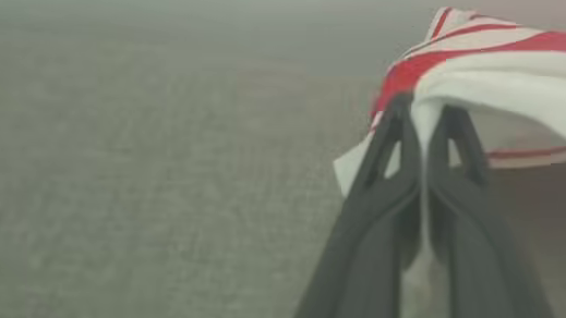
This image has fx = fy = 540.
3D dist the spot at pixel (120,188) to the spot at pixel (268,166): 46 mm
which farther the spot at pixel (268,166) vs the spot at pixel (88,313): the spot at pixel (268,166)
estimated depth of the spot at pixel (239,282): 172 mm
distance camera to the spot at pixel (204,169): 202 mm
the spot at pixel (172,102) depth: 225 mm
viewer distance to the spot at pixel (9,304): 172 mm
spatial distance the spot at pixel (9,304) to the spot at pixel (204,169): 63 mm
